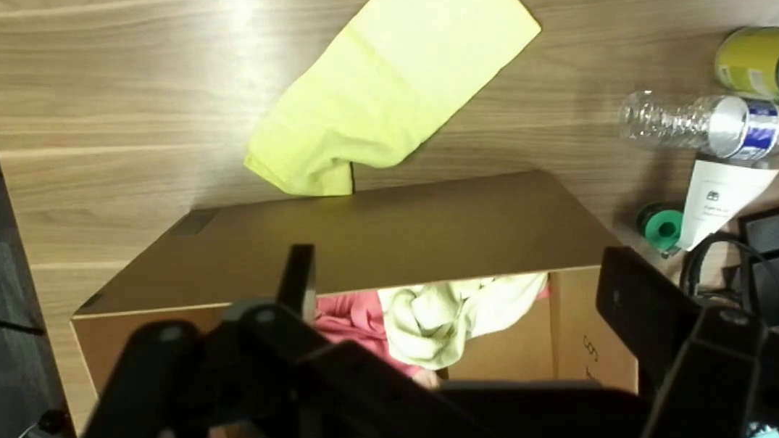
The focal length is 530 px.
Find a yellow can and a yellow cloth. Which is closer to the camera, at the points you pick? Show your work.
Yellow can: pixel (767, 56), depth ≈ 50.9 cm
Yellow cloth: pixel (445, 25), depth ≈ 58.9 cm
Compare the depths: 50.9 < 58.9
Closer: yellow can
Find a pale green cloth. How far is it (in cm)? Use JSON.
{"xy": [438, 313], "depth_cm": 61.9}
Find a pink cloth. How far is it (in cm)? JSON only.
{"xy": [348, 317], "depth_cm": 65.8}
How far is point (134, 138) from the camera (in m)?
0.684
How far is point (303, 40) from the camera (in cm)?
62.2
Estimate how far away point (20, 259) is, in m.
1.618
